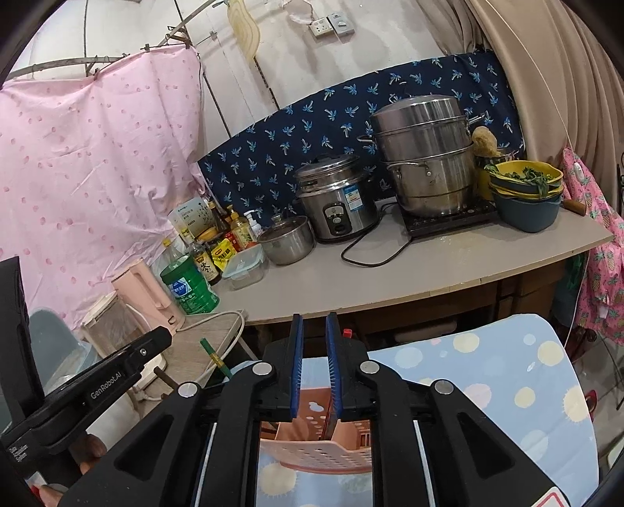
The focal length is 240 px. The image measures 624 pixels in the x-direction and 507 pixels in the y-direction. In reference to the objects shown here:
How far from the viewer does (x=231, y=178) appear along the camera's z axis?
1.055 metres

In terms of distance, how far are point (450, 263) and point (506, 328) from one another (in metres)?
0.211

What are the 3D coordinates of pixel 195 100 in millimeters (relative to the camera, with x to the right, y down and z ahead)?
(-580, -794, 886)

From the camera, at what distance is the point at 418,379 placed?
1.055 ft

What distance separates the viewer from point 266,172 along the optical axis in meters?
1.008

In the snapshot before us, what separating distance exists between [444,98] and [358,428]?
68.9 centimetres

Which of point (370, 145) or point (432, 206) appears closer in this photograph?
point (432, 206)

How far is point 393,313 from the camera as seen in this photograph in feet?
1.973

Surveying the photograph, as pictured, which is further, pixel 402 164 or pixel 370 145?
pixel 370 145

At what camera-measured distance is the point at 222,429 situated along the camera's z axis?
0.047 m

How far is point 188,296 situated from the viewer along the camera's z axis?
660 millimetres

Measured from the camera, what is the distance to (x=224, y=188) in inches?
43.07

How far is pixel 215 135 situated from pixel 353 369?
1.284 metres

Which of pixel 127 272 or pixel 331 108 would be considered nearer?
pixel 127 272

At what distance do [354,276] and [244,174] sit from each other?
29.43 inches

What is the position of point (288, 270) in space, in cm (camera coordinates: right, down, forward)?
(-8.2, 2.5, 76.8)

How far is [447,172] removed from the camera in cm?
50.5
